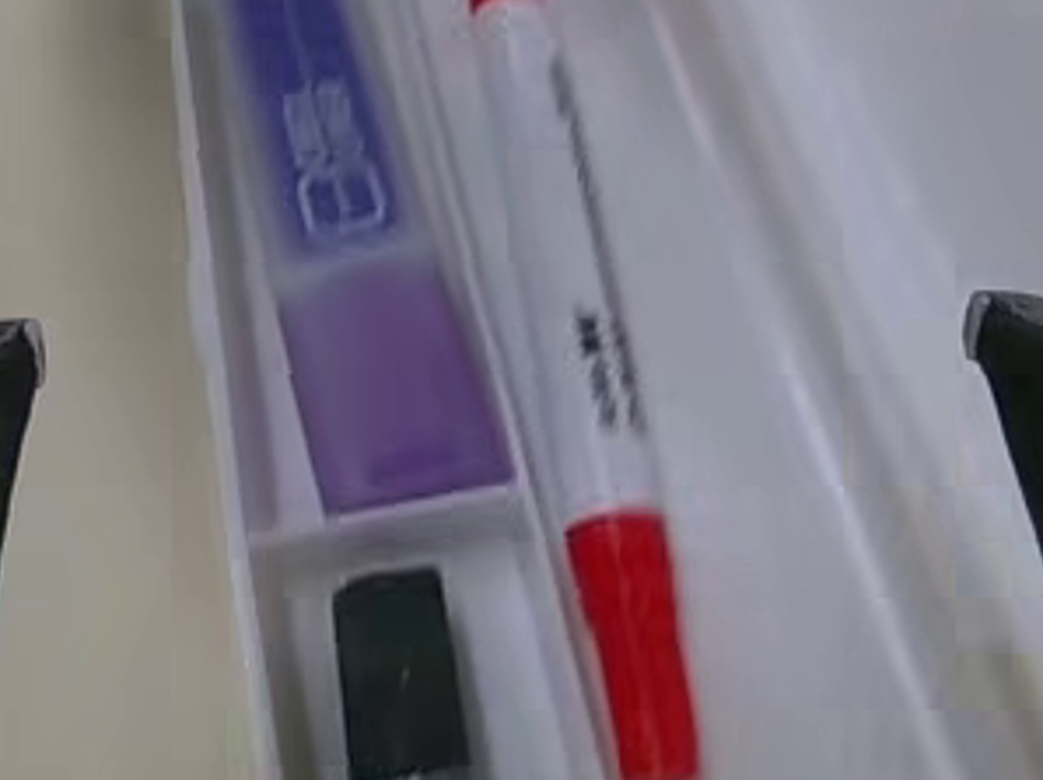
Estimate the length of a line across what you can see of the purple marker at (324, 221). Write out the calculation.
Real size: about 2.3 cm
Edges: (266, 236), (415, 199)
Size in pixels = sqrt((415 - 266)^2 + (236 - 199)^2) = 154 px
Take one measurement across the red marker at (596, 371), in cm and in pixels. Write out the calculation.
Real size: about 1.3 cm
Edges: (543, 383), (633, 364)
Size in pixels = sqrt((633 - 543)^2 + (383 - 364)^2) = 92 px
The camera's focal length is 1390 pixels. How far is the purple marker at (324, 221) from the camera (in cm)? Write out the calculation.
Depth = focal length * real size / size in pixels = 1390 * 2.3 / 154 = 20.8 cm
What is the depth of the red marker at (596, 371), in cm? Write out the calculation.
Depth = focal length * real size / size in pixels = 1390 * 1.3 / 92 = 19.6 cm
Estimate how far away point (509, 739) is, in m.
0.181
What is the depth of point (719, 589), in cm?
19.1
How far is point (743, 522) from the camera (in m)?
0.195
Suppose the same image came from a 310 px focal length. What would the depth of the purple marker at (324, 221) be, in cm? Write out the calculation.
Depth = focal length * real size / size in pixels = 310 * 2.3 / 154 = 4.6 cm
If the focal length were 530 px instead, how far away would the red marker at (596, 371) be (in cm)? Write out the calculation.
Depth = focal length * real size / size in pixels = 530 * 1.3 / 92 = 7.5 cm
